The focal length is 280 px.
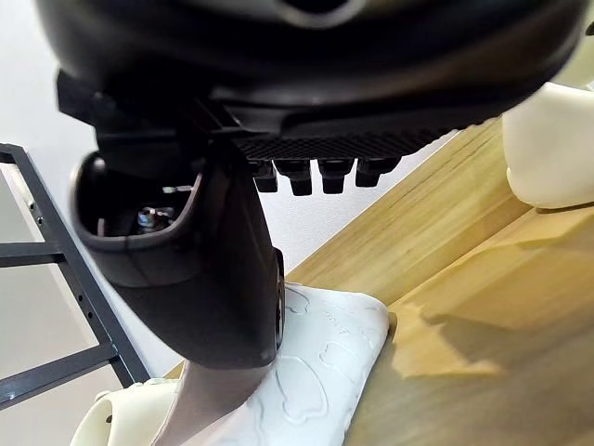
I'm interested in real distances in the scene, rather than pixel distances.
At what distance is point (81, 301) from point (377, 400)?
21.83 inches

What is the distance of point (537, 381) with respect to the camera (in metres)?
0.077

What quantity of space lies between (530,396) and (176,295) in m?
0.096

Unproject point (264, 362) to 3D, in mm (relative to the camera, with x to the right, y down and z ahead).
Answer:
(-13, 46, 95)

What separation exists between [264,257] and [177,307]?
2.5 cm

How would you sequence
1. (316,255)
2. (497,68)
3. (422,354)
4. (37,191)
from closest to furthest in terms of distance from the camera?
1. (497,68)
2. (422,354)
3. (316,255)
4. (37,191)

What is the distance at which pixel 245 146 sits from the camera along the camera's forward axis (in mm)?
67

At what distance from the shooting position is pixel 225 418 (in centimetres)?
10.3

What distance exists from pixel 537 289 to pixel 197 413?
13.8 centimetres

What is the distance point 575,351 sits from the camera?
76 mm

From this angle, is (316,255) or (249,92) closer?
(249,92)

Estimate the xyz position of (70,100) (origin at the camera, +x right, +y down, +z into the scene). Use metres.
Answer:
(-0.043, -0.023, 0.052)

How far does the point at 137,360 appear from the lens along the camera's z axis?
477mm

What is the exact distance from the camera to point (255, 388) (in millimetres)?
105

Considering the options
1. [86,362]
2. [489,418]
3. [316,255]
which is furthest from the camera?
[86,362]

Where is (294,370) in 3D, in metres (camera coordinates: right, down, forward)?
(-0.003, 0.057, 0.112)

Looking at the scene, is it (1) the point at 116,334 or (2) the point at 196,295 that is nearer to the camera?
(2) the point at 196,295

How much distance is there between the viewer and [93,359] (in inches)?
16.97

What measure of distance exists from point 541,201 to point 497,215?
0.039m

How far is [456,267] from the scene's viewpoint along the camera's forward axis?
0.587ft

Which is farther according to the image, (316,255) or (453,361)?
(316,255)

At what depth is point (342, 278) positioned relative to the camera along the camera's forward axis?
25.2 centimetres

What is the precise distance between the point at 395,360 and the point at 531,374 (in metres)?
0.065
